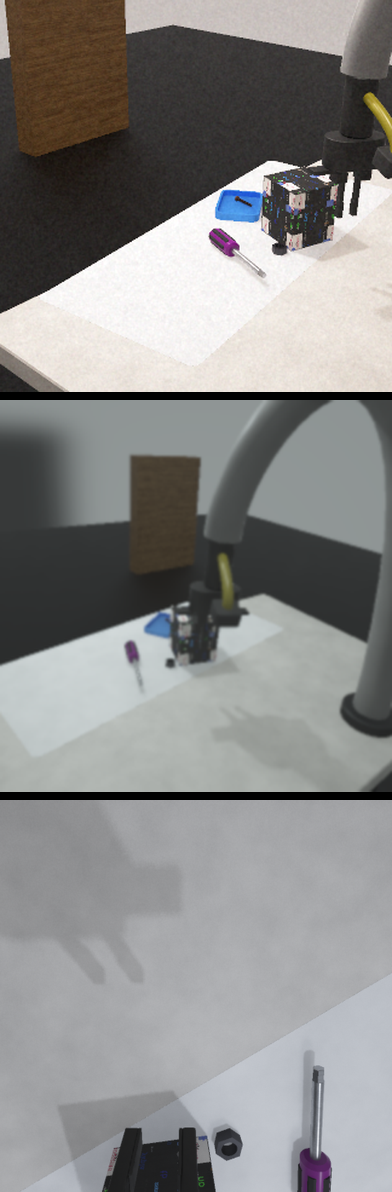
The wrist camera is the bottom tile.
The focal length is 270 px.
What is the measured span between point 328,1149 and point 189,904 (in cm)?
22.8

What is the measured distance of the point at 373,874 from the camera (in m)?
0.176

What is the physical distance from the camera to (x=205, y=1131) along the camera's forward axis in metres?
0.217

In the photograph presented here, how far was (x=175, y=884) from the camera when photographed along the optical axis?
168 mm

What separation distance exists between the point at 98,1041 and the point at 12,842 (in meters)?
0.133

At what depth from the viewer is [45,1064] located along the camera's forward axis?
192 millimetres

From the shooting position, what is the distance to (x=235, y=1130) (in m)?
0.219

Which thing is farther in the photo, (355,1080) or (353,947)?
(355,1080)

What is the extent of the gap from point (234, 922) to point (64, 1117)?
0.626ft

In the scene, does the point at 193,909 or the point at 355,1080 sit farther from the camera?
the point at 355,1080

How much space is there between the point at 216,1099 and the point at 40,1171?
15.4 centimetres

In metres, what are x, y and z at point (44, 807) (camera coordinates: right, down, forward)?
(-0.086, -0.108, 0.152)

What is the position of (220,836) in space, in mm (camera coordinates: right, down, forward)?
(14, -96, 163)

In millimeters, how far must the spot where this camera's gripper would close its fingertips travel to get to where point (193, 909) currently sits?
129

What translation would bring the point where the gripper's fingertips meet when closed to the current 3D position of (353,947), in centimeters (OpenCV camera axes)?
(12.2, -9.2, 7.5)

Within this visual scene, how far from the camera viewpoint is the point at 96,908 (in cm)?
16.8

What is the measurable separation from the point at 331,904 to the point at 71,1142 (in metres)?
0.257

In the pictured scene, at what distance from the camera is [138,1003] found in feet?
0.610

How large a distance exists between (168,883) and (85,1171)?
0.231m

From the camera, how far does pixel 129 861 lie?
163mm

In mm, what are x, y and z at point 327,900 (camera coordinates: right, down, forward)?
(85, -62, 178)

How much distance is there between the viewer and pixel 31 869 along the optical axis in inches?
6.28
